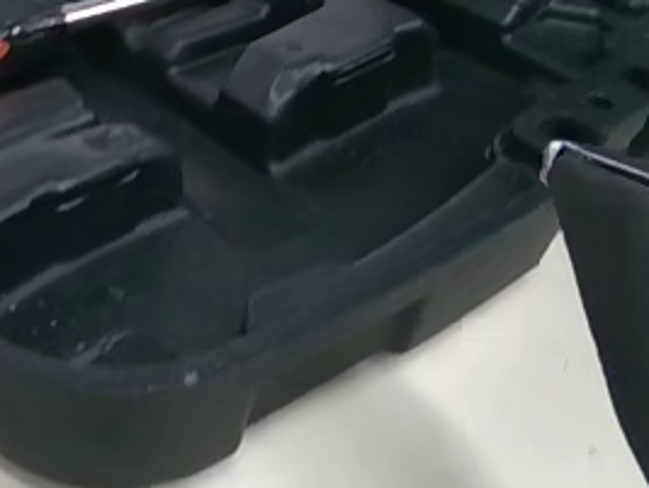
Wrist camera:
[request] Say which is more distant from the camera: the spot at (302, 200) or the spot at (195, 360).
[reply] The spot at (302, 200).
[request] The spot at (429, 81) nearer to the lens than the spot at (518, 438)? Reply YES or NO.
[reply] NO
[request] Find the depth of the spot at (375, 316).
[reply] Its depth is about 146 mm.
